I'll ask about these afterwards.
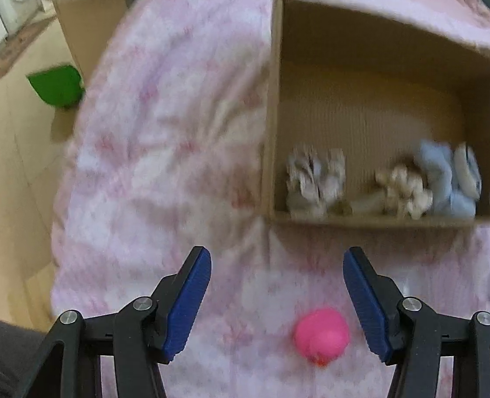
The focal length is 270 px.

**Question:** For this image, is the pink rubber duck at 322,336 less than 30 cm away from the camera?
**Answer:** Yes.

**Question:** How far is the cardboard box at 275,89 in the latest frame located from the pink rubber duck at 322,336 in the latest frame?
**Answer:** 18.5 cm.

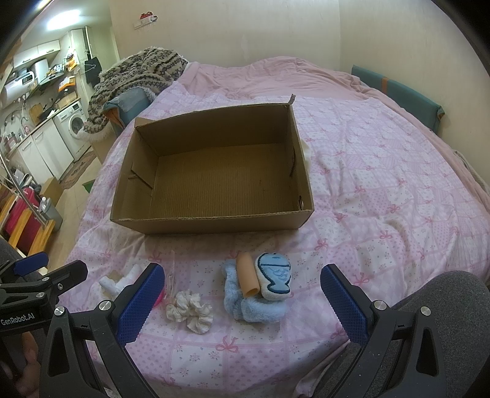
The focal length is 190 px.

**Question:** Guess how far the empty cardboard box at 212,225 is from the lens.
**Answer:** 25.0 cm.

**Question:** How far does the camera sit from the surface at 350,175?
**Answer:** 36.5 cm.

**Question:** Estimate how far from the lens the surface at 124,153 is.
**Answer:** 43.7 cm.

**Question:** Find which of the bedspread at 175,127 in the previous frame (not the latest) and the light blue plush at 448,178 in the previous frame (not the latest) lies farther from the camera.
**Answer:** The bedspread.

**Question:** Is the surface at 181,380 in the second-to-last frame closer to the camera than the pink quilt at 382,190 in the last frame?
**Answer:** Yes.

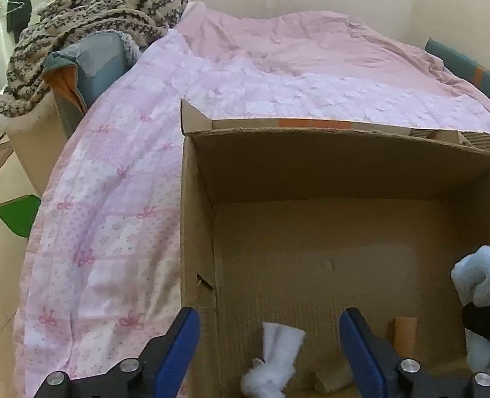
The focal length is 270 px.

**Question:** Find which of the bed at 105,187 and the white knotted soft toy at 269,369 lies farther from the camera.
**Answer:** The bed.

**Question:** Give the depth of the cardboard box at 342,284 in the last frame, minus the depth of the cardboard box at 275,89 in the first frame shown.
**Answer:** 5.1 cm.

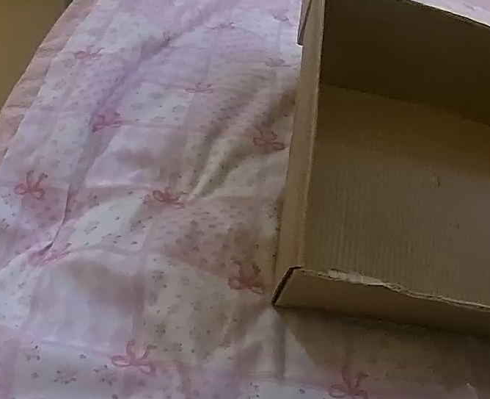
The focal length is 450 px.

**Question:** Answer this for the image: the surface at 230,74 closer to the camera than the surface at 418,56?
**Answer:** No.

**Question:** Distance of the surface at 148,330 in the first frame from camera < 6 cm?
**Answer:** No.

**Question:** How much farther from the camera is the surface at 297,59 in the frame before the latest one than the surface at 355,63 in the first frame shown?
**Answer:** 67.9 cm.

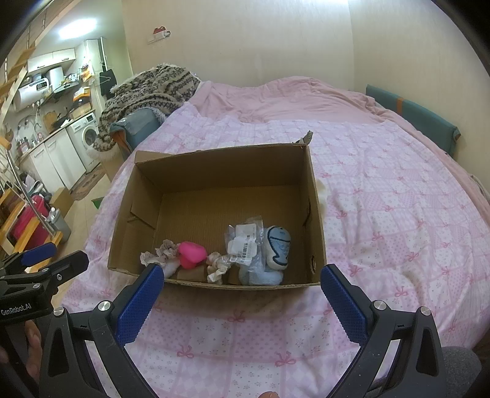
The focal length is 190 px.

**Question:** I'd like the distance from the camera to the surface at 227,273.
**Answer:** 27.8 cm.

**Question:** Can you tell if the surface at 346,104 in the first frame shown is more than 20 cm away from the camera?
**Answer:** Yes.

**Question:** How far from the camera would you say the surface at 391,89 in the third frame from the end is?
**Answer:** 75.9 cm.

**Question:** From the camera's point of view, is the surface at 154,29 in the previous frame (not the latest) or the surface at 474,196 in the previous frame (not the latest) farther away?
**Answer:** The surface at 154,29 in the previous frame (not the latest).

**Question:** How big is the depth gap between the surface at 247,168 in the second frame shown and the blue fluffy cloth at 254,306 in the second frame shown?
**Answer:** 16.9 cm.

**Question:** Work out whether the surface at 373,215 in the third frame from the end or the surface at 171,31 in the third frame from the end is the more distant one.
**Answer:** The surface at 171,31 in the third frame from the end.

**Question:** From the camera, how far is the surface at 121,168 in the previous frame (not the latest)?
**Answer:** 33.0 cm.

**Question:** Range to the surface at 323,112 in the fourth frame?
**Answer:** 33.6 cm.

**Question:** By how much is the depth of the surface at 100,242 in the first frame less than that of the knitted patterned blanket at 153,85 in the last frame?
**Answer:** 51.1 cm.

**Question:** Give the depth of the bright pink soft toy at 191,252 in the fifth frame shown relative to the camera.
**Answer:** 26.6 cm.

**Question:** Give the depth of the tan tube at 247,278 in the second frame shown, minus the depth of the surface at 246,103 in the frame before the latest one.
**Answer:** -20.0 cm.

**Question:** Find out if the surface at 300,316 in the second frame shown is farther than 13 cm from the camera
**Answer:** Yes.

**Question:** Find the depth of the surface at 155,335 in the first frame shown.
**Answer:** 7.1 cm.

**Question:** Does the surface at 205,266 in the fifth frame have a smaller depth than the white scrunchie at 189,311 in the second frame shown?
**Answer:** No.

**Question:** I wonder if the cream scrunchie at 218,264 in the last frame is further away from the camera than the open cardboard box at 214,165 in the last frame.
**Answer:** No.

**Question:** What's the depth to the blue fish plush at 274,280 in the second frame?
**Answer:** 18.2 cm.

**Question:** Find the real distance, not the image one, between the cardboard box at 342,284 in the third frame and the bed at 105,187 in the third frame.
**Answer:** 29.4 cm.

